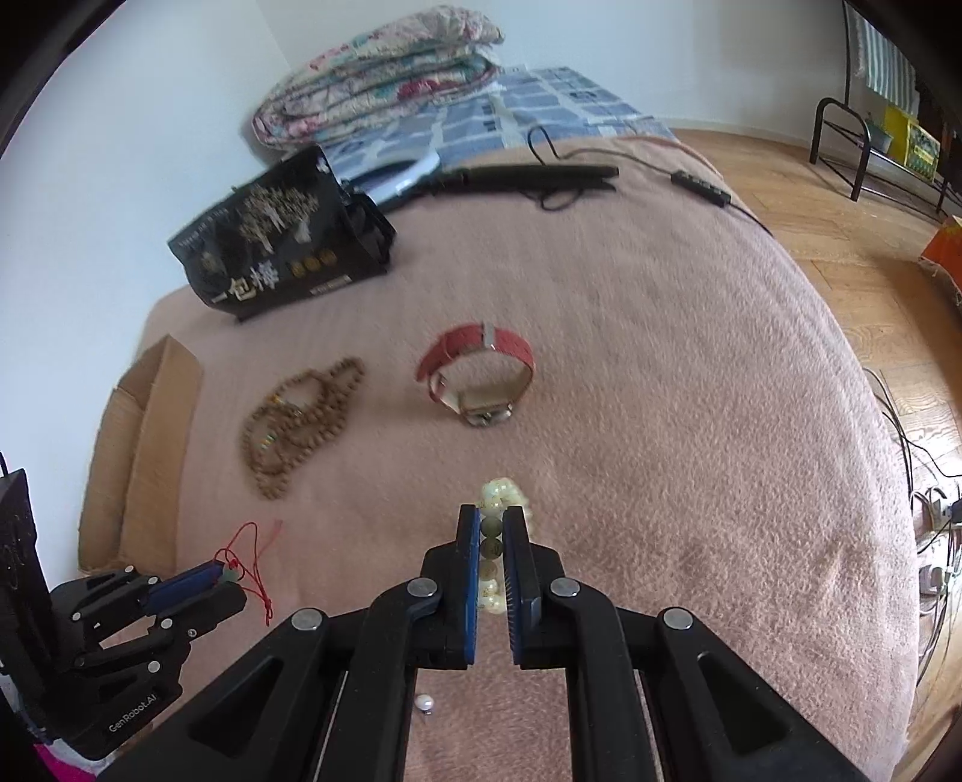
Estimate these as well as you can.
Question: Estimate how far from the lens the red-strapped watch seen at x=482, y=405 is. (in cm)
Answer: roughly 21.6 cm

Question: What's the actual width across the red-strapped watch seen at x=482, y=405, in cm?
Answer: roughly 5.8 cm

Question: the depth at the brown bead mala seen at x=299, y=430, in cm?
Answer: roughly 24.9 cm

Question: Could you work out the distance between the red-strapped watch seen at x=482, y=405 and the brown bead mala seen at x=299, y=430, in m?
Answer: roughly 0.140 m

